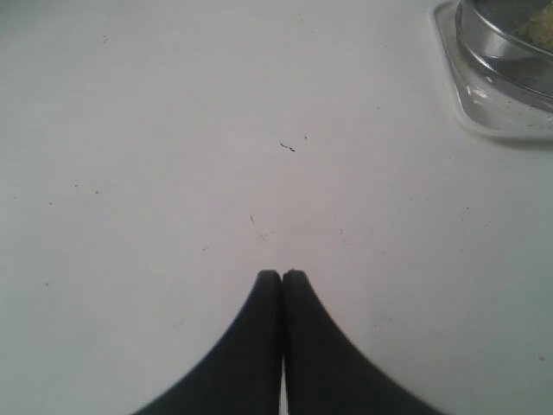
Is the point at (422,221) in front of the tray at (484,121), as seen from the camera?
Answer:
yep
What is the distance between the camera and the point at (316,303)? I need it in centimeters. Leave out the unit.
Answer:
9.5
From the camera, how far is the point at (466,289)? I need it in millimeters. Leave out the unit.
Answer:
226
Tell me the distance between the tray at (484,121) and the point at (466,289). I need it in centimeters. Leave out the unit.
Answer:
14.2
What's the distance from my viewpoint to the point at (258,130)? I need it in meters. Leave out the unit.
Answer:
0.326
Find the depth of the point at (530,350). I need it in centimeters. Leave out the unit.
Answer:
20.2
